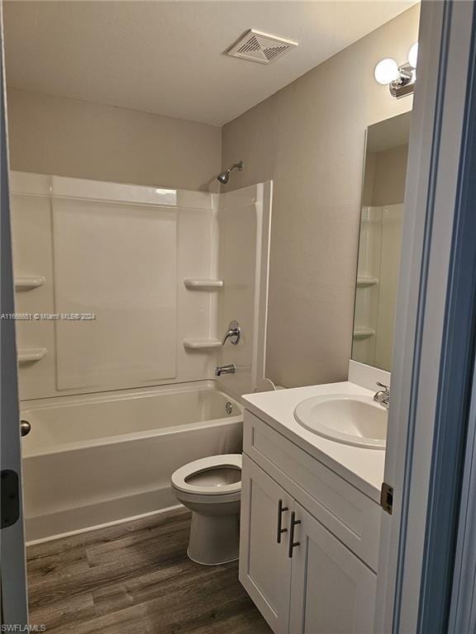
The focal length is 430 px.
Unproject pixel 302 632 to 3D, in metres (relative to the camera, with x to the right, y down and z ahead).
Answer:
(0.21, 1.03, 1.39)

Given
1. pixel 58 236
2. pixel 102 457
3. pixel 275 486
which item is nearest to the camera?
pixel 275 486

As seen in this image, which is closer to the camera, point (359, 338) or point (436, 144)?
point (436, 144)

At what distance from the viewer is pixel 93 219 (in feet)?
9.41

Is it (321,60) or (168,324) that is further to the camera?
(168,324)

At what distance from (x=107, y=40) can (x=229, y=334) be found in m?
1.85

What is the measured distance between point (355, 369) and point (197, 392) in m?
1.63

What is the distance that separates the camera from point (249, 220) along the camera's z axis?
110 inches

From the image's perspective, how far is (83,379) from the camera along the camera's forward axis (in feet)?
9.70

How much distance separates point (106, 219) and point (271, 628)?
2.48m

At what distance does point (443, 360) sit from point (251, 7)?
5.35 ft

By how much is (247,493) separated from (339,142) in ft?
5.40

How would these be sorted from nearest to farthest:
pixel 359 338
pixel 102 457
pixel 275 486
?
1. pixel 275 486
2. pixel 359 338
3. pixel 102 457

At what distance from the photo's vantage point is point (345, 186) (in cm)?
200

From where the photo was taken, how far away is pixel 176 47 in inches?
79.9

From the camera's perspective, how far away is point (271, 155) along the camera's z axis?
103 inches

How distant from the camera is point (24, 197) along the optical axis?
2.65 meters

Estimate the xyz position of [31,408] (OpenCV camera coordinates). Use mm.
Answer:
(-1348, 597, 2783)

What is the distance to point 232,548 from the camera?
2.13 m

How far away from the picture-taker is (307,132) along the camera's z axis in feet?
7.41

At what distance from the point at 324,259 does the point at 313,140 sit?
0.63 meters

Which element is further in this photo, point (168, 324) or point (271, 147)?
point (168, 324)

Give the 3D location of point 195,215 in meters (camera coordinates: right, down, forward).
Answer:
(-0.32, -0.76, 3.20)
